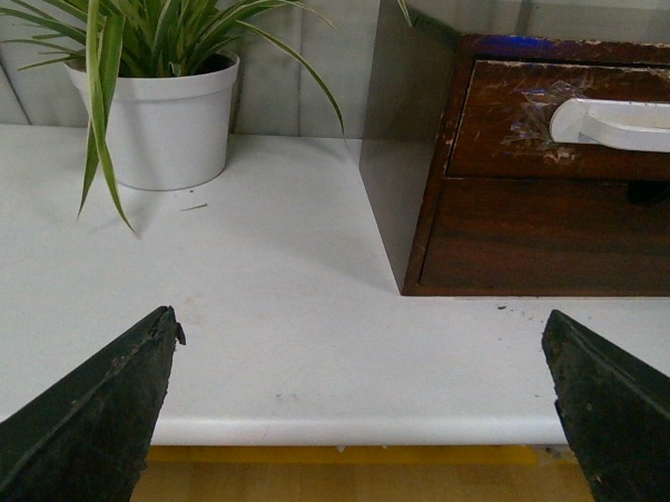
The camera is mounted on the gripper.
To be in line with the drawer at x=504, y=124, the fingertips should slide 11.9 centimeters right.
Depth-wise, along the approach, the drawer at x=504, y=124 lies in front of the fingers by 21.9 centimeters.
